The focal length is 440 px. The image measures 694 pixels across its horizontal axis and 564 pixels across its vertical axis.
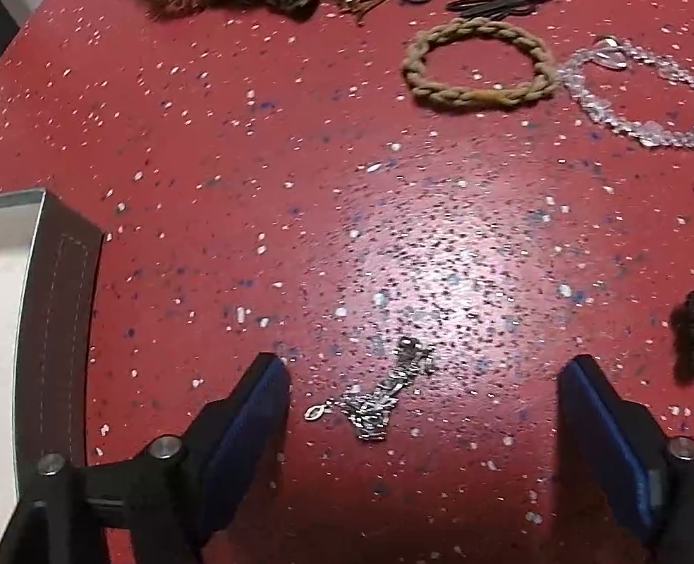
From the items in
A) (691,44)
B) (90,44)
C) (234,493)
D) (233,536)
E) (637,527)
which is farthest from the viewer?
(90,44)

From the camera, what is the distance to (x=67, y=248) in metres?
0.132

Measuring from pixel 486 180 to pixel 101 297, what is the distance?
14.5cm

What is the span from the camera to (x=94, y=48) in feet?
0.651

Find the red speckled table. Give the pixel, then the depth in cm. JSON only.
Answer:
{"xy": [278, 156], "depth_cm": 15.0}

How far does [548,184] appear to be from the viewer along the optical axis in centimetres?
13.1

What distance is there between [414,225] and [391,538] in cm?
9.6

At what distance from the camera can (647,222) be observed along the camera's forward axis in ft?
0.397

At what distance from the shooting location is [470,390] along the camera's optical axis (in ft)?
0.386

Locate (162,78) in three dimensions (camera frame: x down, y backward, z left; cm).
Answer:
(-9.1, -17.6, 9.0)

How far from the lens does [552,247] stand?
0.409 feet

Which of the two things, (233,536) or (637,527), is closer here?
(637,527)

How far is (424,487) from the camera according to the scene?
112 millimetres

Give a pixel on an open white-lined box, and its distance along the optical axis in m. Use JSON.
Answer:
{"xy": [61, 326], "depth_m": 0.127}

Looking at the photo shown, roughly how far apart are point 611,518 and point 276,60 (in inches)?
8.19

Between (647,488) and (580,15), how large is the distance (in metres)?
0.195

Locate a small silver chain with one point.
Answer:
(377, 400)

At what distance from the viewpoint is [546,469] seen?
107mm

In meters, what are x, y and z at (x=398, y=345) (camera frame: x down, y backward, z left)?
(0.018, -0.125, -0.014)

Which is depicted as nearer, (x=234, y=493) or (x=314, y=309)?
(x=234, y=493)
